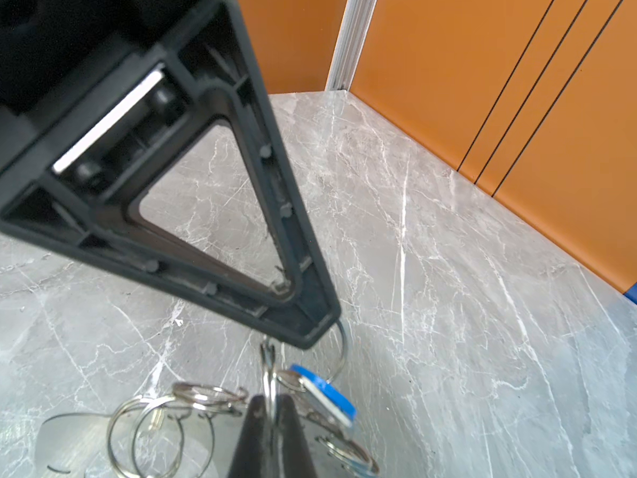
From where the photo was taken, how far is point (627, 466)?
0.34 m

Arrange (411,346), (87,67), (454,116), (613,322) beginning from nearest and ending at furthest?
(87,67), (411,346), (613,322), (454,116)

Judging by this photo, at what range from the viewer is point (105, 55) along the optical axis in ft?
0.21

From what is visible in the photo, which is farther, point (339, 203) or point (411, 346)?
point (339, 203)

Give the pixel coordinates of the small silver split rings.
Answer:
(291, 381)

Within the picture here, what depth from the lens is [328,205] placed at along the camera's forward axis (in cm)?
47.7

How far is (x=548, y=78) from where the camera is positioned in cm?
54.3

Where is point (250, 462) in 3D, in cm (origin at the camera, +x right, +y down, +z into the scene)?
(-1.4, 4.0, 7.2)

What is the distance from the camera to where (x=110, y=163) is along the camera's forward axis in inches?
2.84

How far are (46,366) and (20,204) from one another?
0.25 metres

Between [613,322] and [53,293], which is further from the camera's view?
[613,322]

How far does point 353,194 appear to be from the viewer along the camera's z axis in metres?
0.51

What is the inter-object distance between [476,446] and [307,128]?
0.47m

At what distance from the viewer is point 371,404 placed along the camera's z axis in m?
0.31

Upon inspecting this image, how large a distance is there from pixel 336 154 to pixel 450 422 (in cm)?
37.8

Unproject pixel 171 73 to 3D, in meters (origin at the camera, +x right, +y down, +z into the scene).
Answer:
(-0.030, -0.031, 0.067)

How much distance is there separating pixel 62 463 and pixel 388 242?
366mm

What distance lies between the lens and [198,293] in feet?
0.29
